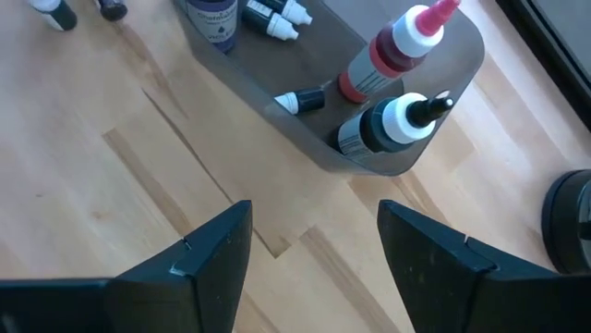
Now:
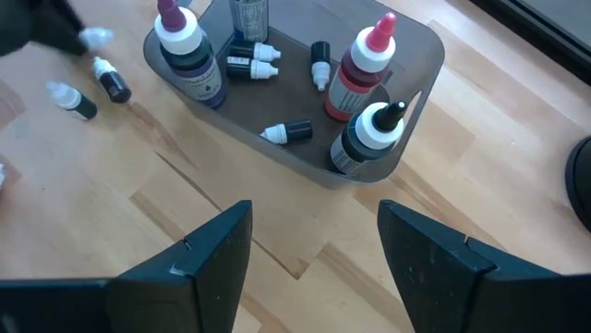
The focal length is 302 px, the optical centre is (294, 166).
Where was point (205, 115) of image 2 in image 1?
[212, 60]
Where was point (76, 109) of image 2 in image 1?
[51, 14]
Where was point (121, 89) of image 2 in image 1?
[117, 3]
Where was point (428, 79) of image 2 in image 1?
[458, 80]
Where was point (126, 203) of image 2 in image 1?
[98, 140]
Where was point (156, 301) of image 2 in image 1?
on the gripper
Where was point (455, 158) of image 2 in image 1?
[452, 166]
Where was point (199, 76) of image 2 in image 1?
[216, 12]
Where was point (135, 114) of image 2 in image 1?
[125, 38]
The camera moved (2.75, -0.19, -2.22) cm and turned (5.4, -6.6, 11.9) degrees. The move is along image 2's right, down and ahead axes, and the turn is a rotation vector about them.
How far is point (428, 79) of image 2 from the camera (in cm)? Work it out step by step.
Match in image 1: (458, 80)
Lens distortion: small
With the camera's turn undone = (458, 80) rotated by (-5.4, 6.6, -11.9) degrees = (481, 69)
Shift in x = 481 - 428 = 53 px
Pixels from centre = 481 - 294 = 187 px
Depth = (focal length * move right - pixels from centre * move ahead) / shift = (302 * 2.75 - 187 * (-2.22)) / 53 = (830.5 - (-415.14)) / 53 = 1245.64 / 53 = 23.5 cm
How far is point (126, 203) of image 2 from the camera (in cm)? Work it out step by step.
Match in image 1: (98, 140)
Lens distortion: small
With the camera's turn undone = (98, 140) rotated by (-5.4, 6.6, -11.9) degrees = (145, 204)
Shift in x = 145 - 126 = 19 px
Pixels from centre = 145 - 294 = -149 px
Depth = (focal length * move right - pixels from centre * move ahead) / shift = (302 * 2.75 - (-149) * (-2.22)) / 19 = (830.5 - 330.78) / 19 = 499.72 / 19 = 26.3 cm
